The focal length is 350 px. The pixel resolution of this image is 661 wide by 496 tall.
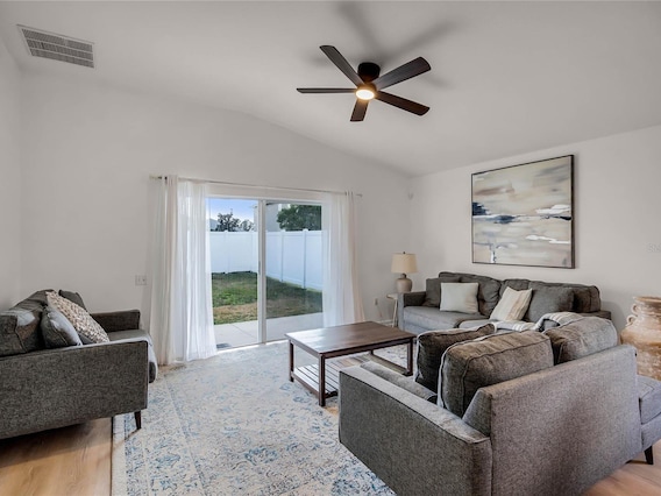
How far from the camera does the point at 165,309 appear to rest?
3920mm

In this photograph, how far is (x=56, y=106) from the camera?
3.51 meters

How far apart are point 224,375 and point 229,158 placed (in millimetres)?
2604

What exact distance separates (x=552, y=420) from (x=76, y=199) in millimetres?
4365

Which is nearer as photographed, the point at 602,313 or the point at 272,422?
the point at 272,422

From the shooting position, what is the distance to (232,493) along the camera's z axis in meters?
1.91

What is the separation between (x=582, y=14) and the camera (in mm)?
2284

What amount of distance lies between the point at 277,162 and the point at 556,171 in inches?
132

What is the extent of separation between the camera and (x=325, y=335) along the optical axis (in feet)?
11.2

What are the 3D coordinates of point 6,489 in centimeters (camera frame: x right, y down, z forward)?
(-183, 136, 191)

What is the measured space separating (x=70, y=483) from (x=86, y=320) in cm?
118

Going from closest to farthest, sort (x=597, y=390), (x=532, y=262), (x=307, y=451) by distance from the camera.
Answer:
(x=597, y=390)
(x=307, y=451)
(x=532, y=262)

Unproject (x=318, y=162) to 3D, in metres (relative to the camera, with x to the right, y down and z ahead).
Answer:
(-0.19, -1.24, 5.11)

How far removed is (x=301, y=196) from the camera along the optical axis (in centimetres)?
498

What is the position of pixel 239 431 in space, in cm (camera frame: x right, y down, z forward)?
(-67, 133, 254)

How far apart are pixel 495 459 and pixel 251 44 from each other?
10.6 ft

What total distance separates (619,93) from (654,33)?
28.3 inches

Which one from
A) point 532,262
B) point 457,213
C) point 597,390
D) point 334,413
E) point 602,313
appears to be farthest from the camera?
point 457,213

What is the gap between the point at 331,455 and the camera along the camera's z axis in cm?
226

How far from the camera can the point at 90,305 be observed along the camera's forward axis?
3.69m

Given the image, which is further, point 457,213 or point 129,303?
point 457,213

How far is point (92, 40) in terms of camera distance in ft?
9.51

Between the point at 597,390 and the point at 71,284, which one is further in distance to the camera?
the point at 71,284
